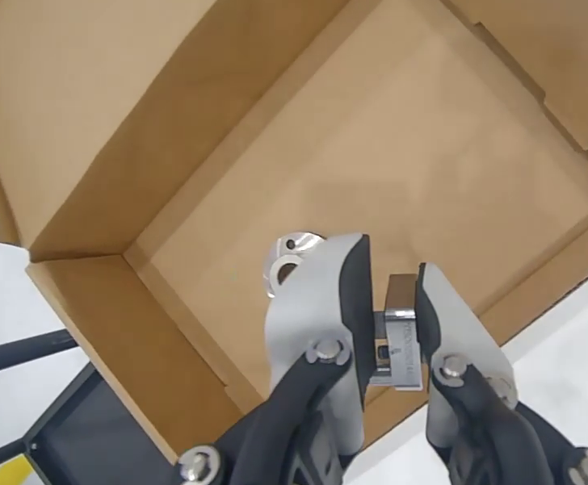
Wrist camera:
Say the depth of the point at (121, 227).
Options: 14.3 cm | 28.9 cm
28.9 cm
Say the depth of the small metal block seen at (397, 342).
Options: 11.5 cm | 21.8 cm
11.5 cm
Say the depth of the point at (420, 63).
Options: 86.3 cm | 45.2 cm | 12.4 cm | 23.7 cm
23.7 cm
Say the depth of the point at (300, 373).
Options: 20.8 cm | 13.5 cm | 31.9 cm | 8.8 cm
8.8 cm
